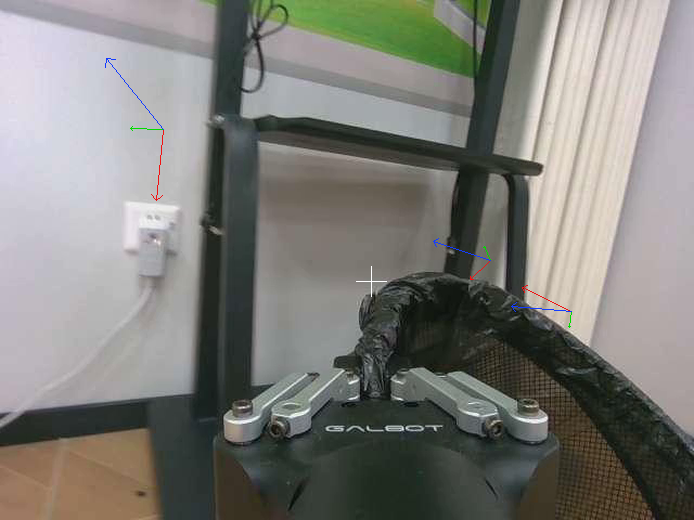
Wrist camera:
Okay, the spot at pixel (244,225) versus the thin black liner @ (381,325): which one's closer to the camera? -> The thin black liner @ (381,325).
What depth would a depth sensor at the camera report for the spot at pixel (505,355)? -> 28.9 cm.
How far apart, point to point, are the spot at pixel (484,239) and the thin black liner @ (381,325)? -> 81.0 cm.
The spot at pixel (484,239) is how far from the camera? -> 98.0 cm.
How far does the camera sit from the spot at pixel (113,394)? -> 78.8 cm.
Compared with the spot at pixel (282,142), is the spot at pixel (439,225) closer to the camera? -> No.
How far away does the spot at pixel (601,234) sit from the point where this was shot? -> 104.5 cm.
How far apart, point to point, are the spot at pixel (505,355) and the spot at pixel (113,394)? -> 75.9 cm.
